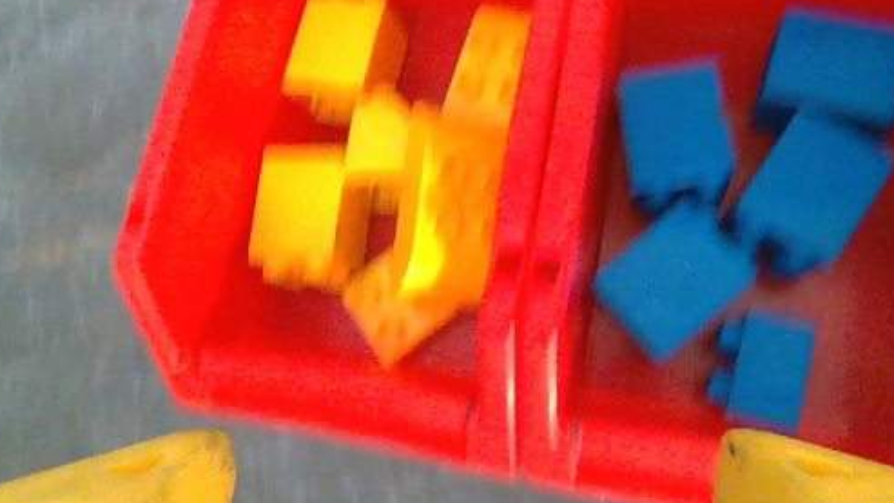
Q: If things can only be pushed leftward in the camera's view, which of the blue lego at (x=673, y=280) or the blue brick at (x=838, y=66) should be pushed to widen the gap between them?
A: The blue lego
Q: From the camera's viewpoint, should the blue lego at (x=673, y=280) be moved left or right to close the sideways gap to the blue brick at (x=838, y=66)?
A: Right
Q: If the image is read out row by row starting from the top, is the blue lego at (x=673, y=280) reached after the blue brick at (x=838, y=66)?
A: Yes
